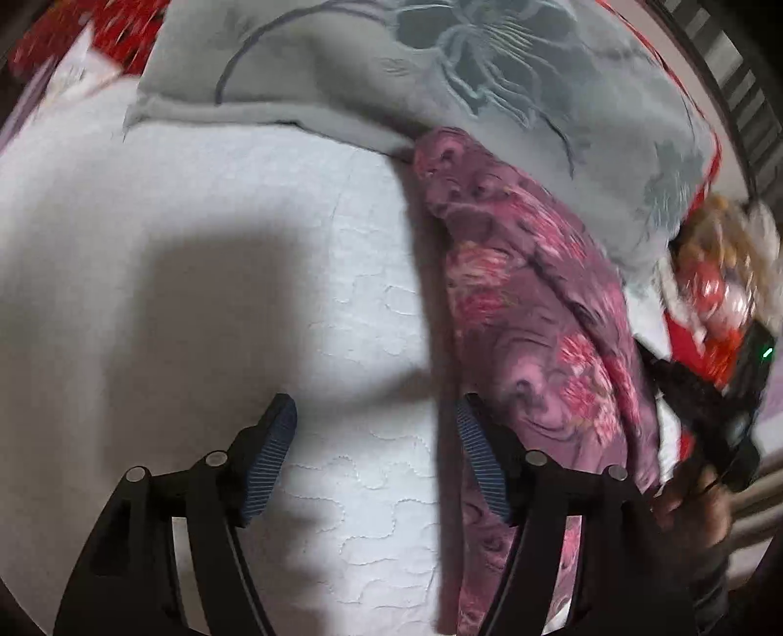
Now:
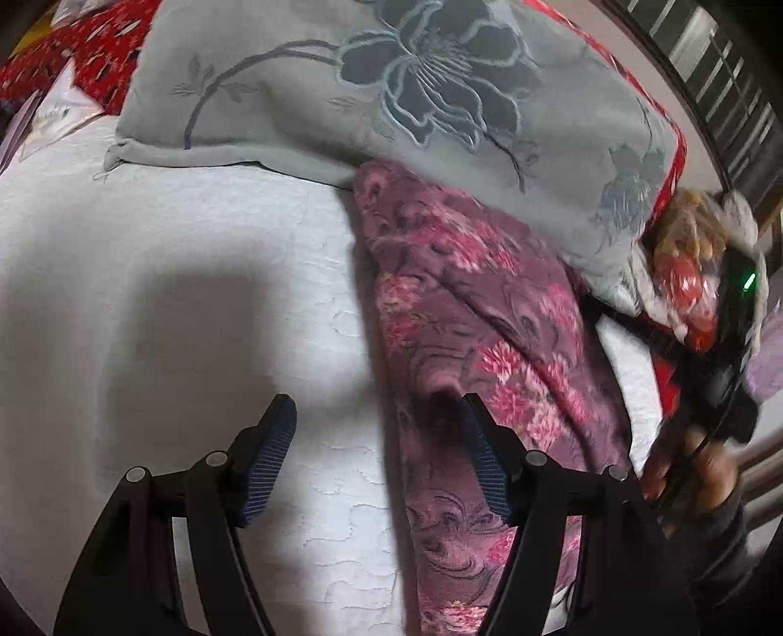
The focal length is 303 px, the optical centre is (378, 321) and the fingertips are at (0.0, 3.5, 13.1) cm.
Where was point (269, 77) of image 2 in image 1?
[316, 32]
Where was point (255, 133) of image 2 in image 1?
[295, 91]
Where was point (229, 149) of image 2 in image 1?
[264, 108]
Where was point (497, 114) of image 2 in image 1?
[554, 95]
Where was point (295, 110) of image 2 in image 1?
[342, 69]
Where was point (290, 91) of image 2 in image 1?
[337, 48]
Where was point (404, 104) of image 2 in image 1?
[460, 74]
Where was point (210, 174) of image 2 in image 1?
[242, 133]
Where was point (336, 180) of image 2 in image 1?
[382, 146]
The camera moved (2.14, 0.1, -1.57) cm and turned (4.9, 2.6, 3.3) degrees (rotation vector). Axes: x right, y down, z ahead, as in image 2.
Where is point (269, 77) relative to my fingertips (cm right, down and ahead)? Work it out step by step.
Same point in image 1: (316, 32)
Lens distortion: too large to triangulate
Estimated depth: about 15.5 cm
Right of the camera: about -7.9 cm
Down from the camera: about -17.7 cm
Offset = (right, down, depth) - fingertips = (-7.9, -17.7, 15.5) - (0.0, 3.5, 13.1) = (-7.9, -21.2, 2.4) cm
Would closing now pinch that exact spot? no
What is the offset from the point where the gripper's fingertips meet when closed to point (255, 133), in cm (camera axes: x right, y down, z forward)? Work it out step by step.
Same point in image 1: (295, 91)
Lens distortion: too large to triangulate
Estimated depth: about 19.9 cm
Right of the camera: about -10.1 cm
Down from the camera: about -15.5 cm
Offset = (right, down, depth) - fingertips = (-10.1, -15.5, 19.9) - (0.0, 3.5, 13.1) = (-10.1, -19.0, 6.8) cm
Would closing now pinch that exact spot? no
